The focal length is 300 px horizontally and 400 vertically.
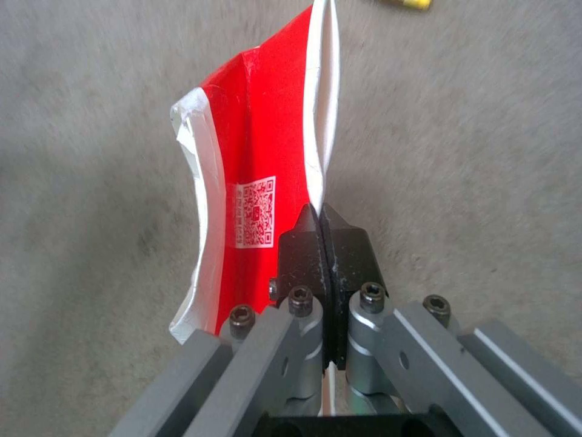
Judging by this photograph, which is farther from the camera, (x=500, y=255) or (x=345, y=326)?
(x=500, y=255)

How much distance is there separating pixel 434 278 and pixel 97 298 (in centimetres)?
34.8

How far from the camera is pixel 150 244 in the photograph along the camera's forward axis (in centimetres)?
32.9

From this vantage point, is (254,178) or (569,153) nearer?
(254,178)

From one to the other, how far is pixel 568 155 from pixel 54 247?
0.543m

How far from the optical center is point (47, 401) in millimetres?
295

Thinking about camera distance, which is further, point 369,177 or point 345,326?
point 369,177

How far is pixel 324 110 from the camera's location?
0.484 ft

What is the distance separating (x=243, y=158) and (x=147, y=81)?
26.3 cm

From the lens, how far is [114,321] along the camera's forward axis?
0.313 metres

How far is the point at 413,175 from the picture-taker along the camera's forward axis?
287 mm

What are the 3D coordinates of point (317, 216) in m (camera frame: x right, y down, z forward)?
(0.012, -0.001, 0.139)

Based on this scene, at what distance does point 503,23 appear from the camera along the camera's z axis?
30.7 cm

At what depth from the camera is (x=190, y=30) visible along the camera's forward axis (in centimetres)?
37.9

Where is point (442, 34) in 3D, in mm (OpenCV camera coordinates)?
(162, -148, 316)

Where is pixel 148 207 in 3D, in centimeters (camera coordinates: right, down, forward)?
(-16.5, -0.9, 34.1)

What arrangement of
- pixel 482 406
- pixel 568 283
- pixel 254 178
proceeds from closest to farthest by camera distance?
pixel 482 406 < pixel 254 178 < pixel 568 283

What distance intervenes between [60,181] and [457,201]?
17.79 inches

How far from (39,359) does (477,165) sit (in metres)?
0.466

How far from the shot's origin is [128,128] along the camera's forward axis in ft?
1.195

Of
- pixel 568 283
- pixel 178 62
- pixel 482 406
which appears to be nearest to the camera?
pixel 482 406

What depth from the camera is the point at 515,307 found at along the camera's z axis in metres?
0.248

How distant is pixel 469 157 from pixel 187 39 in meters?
0.344
